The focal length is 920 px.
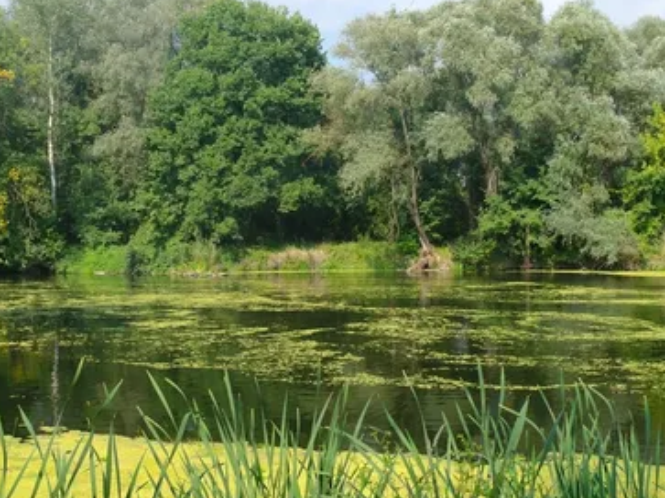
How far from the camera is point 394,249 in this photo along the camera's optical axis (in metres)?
33.7

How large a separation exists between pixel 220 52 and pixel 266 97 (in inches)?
93.8

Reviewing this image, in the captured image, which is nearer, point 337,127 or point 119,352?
point 119,352

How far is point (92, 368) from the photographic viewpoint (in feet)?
34.0

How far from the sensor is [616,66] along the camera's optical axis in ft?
106

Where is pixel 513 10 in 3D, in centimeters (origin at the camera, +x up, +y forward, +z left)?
(785, 3098, -594)

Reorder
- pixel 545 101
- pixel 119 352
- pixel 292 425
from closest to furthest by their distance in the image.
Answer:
pixel 292 425
pixel 119 352
pixel 545 101

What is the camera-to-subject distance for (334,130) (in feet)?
109

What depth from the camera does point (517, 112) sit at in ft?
98.6

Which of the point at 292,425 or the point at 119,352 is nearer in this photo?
the point at 292,425

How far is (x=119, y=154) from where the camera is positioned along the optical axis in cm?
3452

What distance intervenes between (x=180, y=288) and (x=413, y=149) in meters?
12.2

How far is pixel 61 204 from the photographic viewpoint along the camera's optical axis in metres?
33.8

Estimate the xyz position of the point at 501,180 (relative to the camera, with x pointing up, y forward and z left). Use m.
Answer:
(2.40, 32.80, -5.89)

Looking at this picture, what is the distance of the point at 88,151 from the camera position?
1359 inches

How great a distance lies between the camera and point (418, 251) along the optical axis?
111 feet

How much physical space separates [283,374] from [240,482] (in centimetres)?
719

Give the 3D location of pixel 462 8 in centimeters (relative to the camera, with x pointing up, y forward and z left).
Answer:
(787, 3071, -423)

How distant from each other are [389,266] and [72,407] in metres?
25.0

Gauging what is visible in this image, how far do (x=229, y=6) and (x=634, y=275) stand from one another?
1761 cm

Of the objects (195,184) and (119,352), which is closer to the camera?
(119,352)

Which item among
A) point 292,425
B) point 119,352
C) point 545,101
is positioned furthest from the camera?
point 545,101

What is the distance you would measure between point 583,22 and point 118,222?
58.7ft
